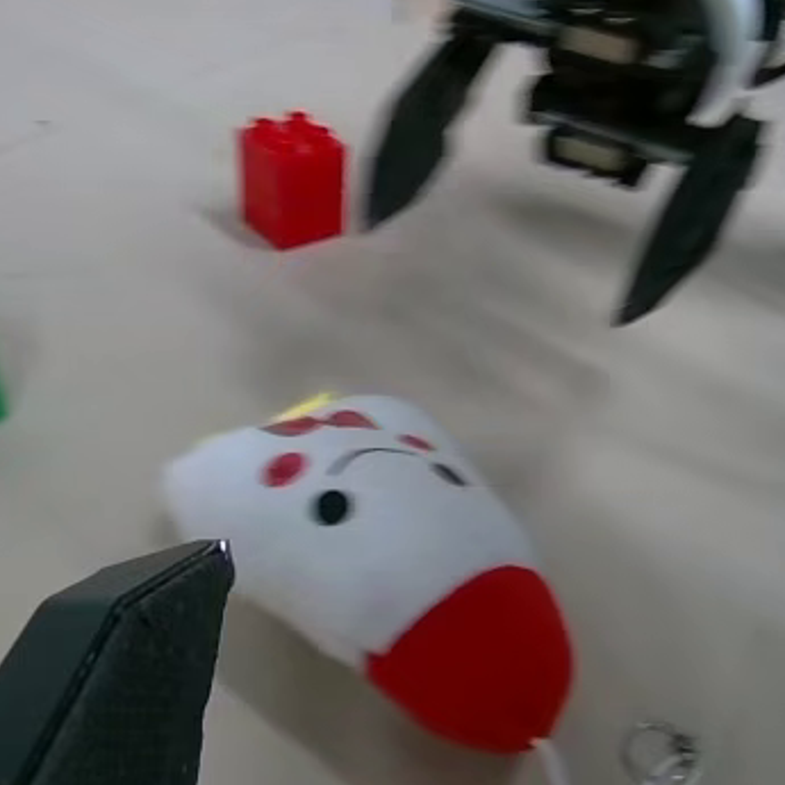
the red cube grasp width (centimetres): 4.1
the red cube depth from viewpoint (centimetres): 33.3
